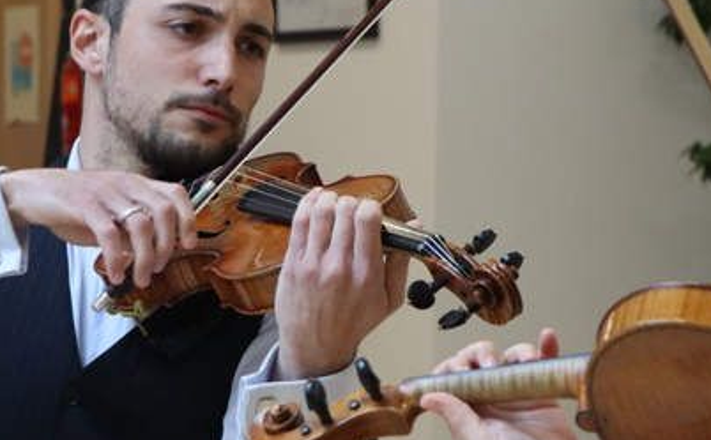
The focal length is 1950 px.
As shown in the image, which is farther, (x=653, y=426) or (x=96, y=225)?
(x=96, y=225)

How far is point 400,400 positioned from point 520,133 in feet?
8.98

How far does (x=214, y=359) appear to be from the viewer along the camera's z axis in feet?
6.29

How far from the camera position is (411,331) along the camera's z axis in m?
4.13

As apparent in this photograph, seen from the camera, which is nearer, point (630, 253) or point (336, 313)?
point (336, 313)

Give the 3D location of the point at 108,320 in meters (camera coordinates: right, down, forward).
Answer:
(-0.25, 0.10, 1.96)

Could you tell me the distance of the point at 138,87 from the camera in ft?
6.46

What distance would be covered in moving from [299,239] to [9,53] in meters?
4.08

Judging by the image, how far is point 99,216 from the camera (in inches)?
68.2

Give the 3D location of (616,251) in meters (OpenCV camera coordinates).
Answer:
(0.58, 0.07, 4.32)

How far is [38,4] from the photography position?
554 centimetres

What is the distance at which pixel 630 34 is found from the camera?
14.2ft

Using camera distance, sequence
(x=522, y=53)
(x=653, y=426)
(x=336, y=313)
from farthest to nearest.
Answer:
(x=522, y=53) → (x=336, y=313) → (x=653, y=426)

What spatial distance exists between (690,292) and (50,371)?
0.81 m

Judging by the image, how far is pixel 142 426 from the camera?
1879 mm

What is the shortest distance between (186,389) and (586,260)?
8.12 ft

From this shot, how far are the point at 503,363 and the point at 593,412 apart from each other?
133mm

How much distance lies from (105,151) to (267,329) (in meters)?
0.25

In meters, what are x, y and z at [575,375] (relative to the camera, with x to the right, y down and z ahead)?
(0.15, 0.11, 1.35)

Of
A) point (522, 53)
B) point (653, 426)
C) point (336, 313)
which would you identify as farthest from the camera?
point (522, 53)

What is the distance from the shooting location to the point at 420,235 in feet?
5.98

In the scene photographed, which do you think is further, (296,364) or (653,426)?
(296,364)

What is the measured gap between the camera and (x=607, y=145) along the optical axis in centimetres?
431
